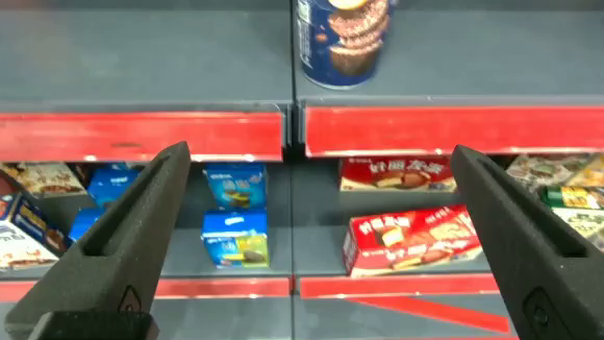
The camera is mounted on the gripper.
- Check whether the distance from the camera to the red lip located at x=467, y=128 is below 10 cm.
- no
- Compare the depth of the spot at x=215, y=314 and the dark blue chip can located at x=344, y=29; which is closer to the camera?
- the dark blue chip can located at x=344, y=29
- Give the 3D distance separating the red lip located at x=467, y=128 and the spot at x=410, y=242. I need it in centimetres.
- ~26.3 cm
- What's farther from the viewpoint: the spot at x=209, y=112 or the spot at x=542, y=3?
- the spot at x=542, y=3
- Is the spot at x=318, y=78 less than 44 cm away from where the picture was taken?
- yes
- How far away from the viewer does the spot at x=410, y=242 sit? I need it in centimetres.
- ~50.2 cm
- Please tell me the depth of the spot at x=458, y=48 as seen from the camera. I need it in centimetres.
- ~31.0 cm
